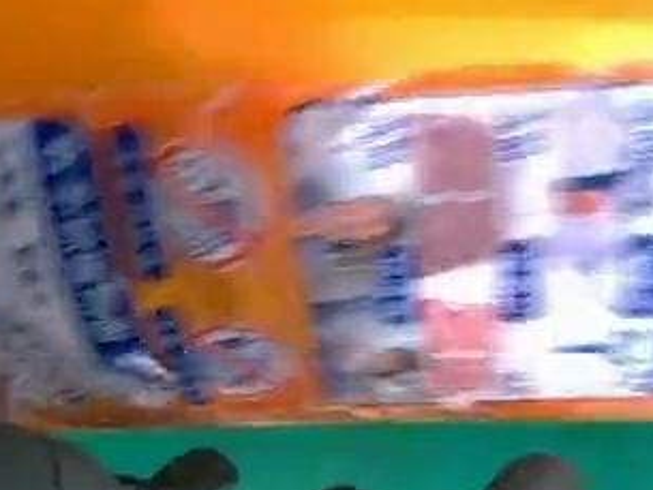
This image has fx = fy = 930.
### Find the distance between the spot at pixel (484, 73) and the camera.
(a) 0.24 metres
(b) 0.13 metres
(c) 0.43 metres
b

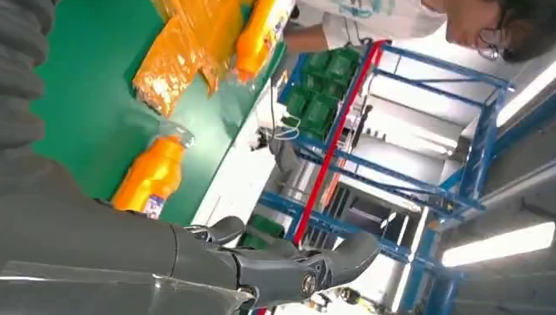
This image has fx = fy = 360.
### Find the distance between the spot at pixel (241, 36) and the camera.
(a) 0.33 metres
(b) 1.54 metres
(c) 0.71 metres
c

